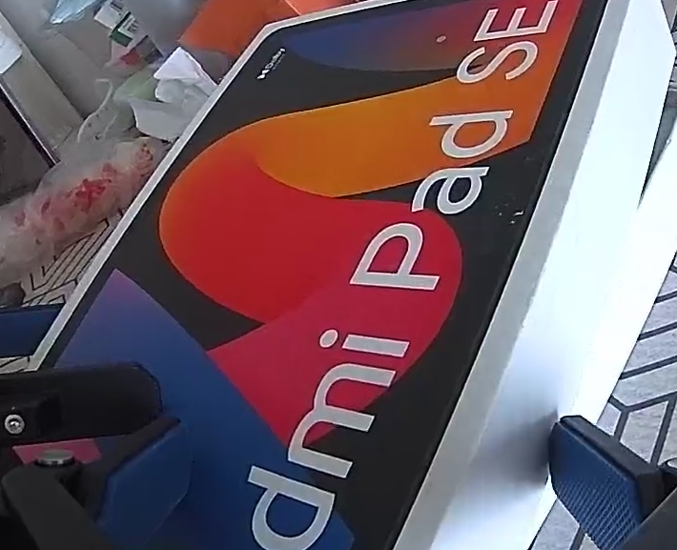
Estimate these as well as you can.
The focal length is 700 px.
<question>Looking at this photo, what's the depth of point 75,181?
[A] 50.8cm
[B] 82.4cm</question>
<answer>[A]</answer>
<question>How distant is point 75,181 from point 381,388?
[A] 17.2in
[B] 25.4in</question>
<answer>[A]</answer>
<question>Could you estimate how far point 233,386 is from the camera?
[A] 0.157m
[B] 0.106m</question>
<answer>[A]</answer>
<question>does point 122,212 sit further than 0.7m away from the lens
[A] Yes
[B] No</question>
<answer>[B]</answer>
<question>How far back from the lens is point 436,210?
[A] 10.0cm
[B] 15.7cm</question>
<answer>[B]</answer>
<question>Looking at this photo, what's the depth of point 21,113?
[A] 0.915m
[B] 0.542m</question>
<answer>[B]</answer>
